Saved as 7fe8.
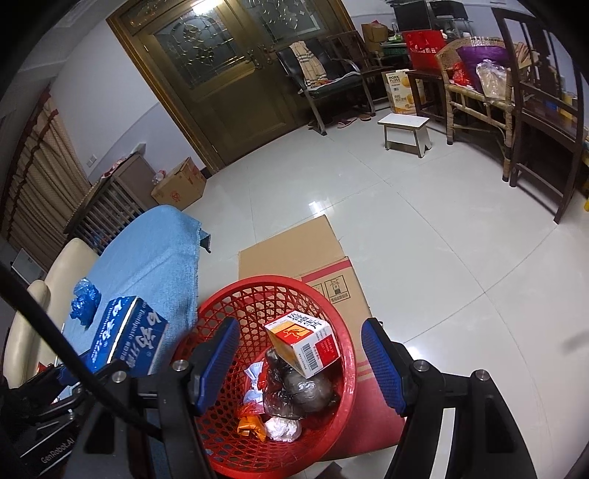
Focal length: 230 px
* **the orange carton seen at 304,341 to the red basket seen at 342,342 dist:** 1.5 inches
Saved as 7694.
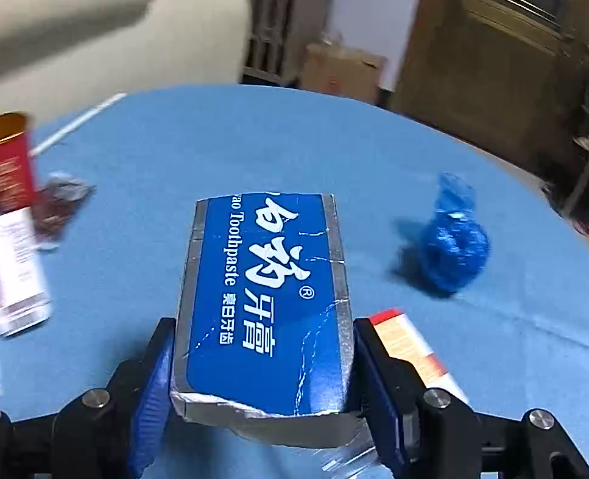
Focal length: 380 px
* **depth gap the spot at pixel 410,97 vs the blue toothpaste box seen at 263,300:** 88.3 inches
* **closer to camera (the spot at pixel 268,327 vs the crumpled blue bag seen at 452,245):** the spot at pixel 268,327
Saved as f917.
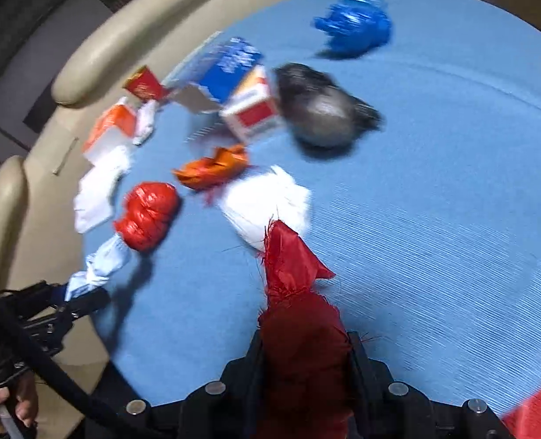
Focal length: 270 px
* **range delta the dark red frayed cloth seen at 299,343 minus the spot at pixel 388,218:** -2.1 inches
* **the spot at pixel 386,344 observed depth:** 4.4 inches
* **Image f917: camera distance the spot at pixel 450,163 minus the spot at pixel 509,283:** 1.8 inches
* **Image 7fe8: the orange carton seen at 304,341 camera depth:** 8.3 inches
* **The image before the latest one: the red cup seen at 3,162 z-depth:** 9.7 inches
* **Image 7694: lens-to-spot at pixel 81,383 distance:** 7.6 inches
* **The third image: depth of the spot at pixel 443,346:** 3.8 inches
